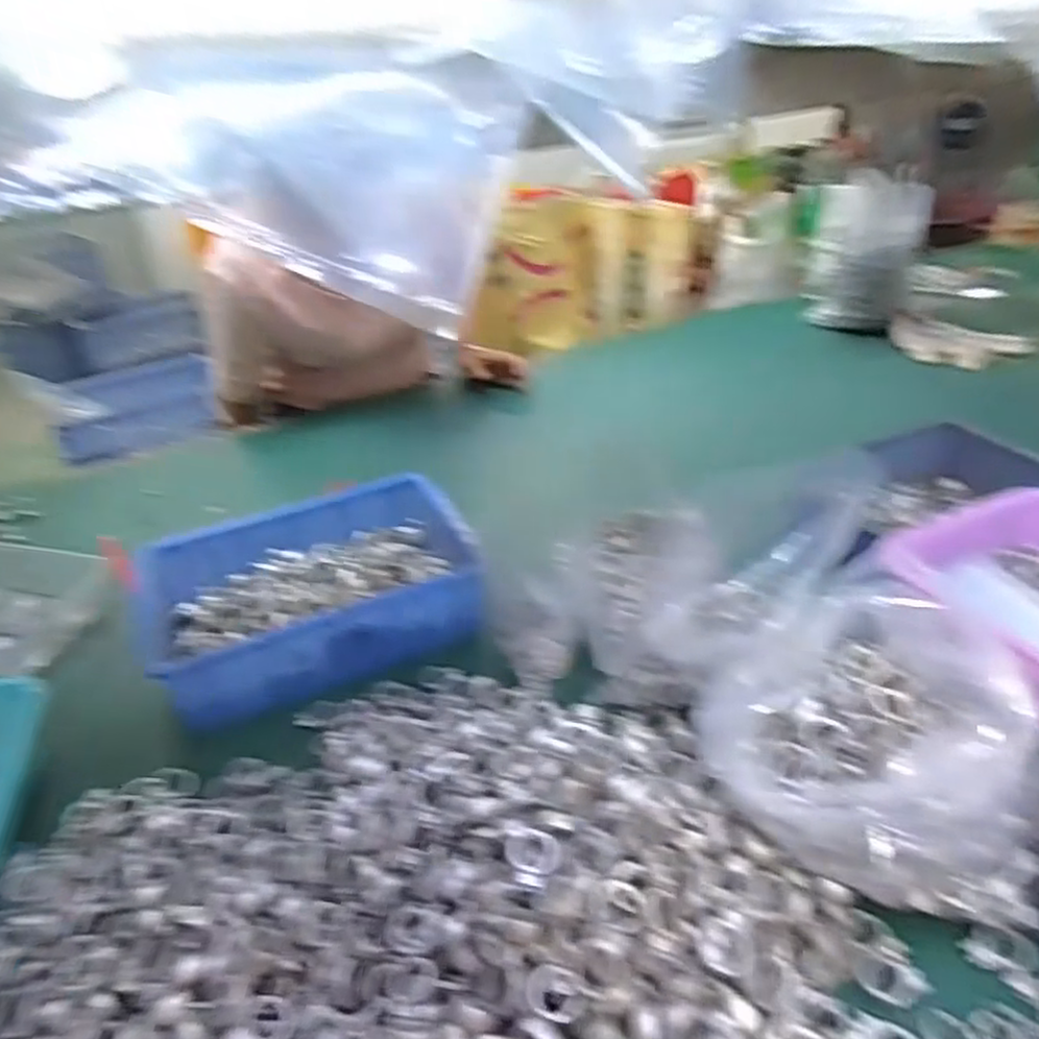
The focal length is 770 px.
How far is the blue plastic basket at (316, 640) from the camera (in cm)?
75.8
